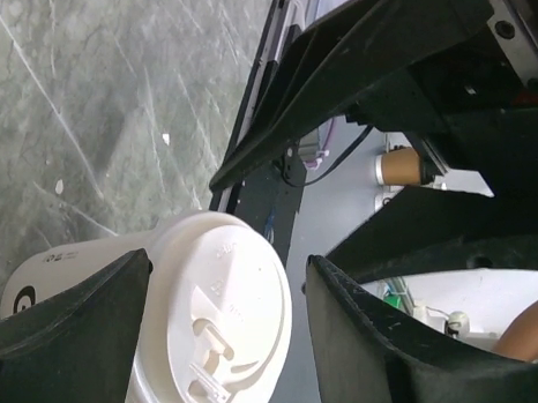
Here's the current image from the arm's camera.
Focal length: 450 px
gripper tip distance to the lid at 230,305: 1.4 inches.
